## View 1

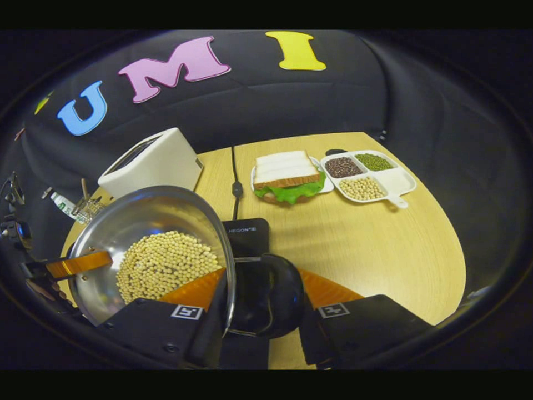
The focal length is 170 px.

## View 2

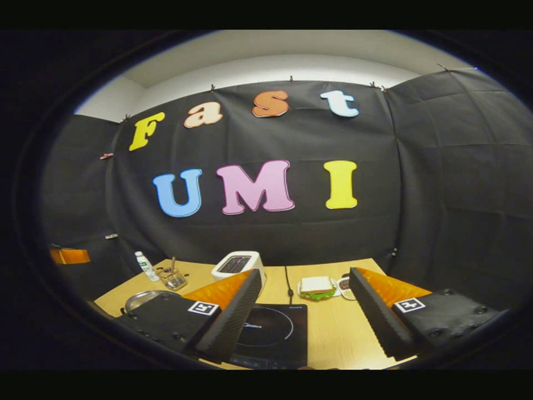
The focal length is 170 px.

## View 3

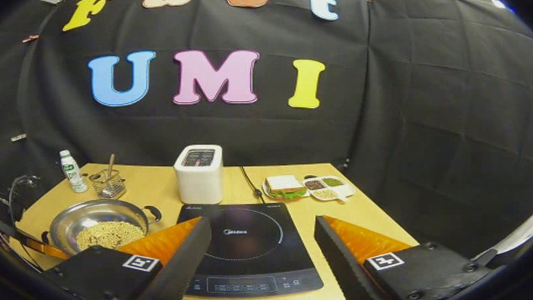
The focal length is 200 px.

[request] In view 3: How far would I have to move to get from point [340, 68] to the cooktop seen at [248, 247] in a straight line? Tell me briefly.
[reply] Best guess: 103.3 cm.
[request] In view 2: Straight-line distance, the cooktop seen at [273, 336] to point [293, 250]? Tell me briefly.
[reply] ~63.2 cm
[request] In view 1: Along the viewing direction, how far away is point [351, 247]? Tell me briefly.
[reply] Somewhere near 18.4 cm.
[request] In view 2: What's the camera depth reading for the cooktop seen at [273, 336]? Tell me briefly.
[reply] Somewhere near 26.9 cm.
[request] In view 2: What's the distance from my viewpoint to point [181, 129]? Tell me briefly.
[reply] Around 84.6 cm.
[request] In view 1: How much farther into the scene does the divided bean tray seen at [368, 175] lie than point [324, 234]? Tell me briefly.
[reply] Estimated 5.1 cm.
